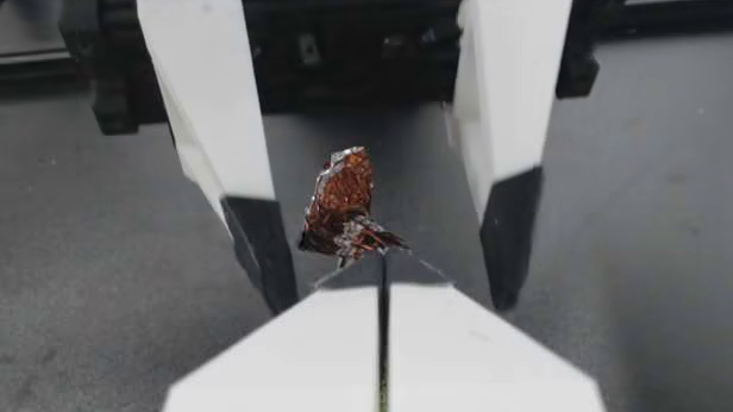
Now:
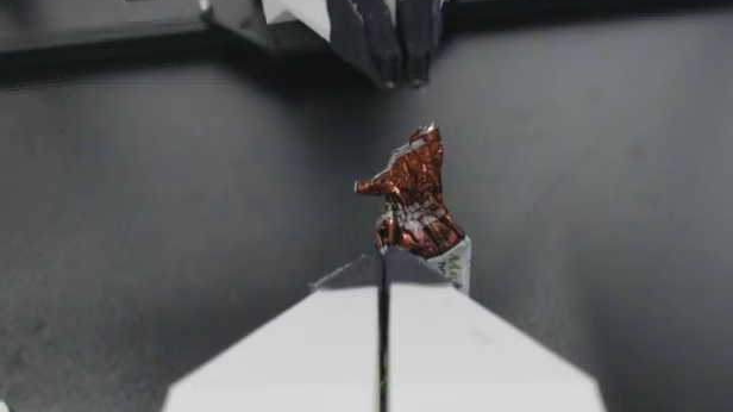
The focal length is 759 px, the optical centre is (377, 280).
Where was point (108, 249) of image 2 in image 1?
[120, 273]
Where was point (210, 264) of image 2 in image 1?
[225, 292]
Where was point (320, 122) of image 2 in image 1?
[339, 139]
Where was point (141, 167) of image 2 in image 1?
[154, 186]
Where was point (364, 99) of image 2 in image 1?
[385, 115]
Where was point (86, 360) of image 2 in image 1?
[97, 392]
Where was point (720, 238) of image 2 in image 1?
out of view
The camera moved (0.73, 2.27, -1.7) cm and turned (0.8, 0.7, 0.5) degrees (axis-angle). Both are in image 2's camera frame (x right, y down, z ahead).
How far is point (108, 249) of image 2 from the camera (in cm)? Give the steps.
Same point in image 1: (120, 273)
Lens distortion: small
With the camera's turn undone = (120, 273) rotated by (-0.8, -0.7, -0.5) degrees = (110, 286)
Shift in y = 286 − 249 = 37 px
Pixels from centre = 286 − 280 = 6 px
Depth = (focal length × move down − pixels from centre × move ahead) ÷ shift = (759 × 2.27 − 6 × (-1.7)) ÷ 37 = (1722.93 − (-10.2)) ÷ 37 = 1733.13 ÷ 37 = 46.8 cm
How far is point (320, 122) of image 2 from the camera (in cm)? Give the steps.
Same point in image 1: (339, 139)
Lens distortion: small
With the camera's turn undone = (339, 139) rotated by (-0.8, -0.7, -0.5) degrees = (329, 150)
Shift in y = 150 − 122 = 28 px
Pixels from centre = 150 − 280 = -130 px
Depth = (focal length × move down − pixels from centre × move ahead) ÷ shift = (759 × 2.27 − (-130) × (-1.7)) ÷ 28 = (1722.93 − 221) ÷ 28 = 1501.93 ÷ 28 = 53.6 cm
